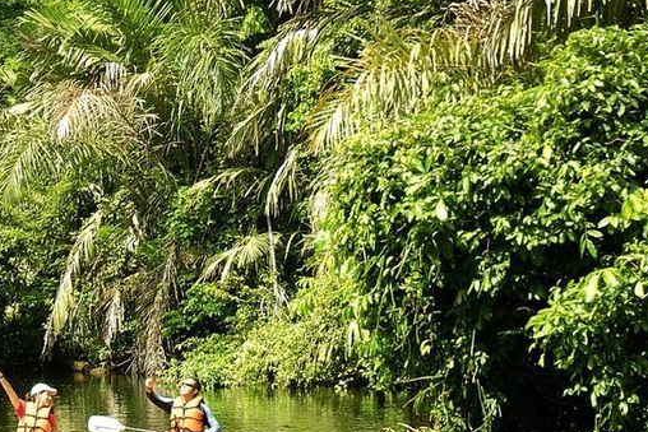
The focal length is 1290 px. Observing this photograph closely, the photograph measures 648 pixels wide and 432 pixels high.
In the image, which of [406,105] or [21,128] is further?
[21,128]

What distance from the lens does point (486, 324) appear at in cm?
930

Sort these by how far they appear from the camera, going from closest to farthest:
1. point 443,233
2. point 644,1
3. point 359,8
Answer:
1. point 443,233
2. point 644,1
3. point 359,8

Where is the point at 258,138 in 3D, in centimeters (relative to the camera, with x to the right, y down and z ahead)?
(-127, -150, 2502)

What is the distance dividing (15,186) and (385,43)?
41.7 ft

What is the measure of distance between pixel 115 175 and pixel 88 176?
919 mm

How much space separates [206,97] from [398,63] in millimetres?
11198

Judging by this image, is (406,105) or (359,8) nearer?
(406,105)

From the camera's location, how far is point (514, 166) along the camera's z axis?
343 inches

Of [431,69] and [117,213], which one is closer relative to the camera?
[431,69]

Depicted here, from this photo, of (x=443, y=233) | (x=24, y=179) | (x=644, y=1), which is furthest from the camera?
(x=24, y=179)

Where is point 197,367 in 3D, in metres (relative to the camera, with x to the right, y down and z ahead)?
(-2.53, 3.03, 25.76)

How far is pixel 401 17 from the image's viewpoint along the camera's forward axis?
64.7 feet

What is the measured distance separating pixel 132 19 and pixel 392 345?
60.4 feet

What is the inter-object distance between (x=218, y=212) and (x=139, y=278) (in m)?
2.26

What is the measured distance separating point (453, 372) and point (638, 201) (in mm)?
2069

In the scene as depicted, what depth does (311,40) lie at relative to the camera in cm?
2239

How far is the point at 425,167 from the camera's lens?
897 centimetres

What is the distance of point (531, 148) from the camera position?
8.86m

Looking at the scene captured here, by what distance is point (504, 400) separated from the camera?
9402 mm

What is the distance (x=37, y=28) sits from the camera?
27719 mm

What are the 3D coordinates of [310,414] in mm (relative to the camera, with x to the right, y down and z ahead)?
(-201, 2980, 19321)

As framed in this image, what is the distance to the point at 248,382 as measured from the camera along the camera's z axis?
2486cm
